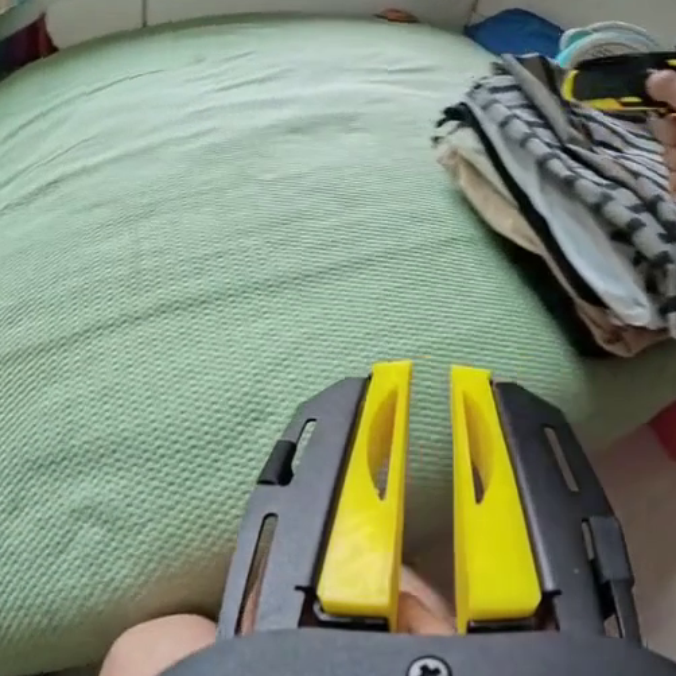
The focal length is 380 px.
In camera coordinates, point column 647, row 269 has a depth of 309 mm.
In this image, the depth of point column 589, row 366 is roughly 393 mm.
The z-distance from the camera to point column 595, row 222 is 350 mm.
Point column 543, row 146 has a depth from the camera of 402 mm.
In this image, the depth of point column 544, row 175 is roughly 397 mm.
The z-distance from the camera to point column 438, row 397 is 357 mm.
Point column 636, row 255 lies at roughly 322 mm from the camera.
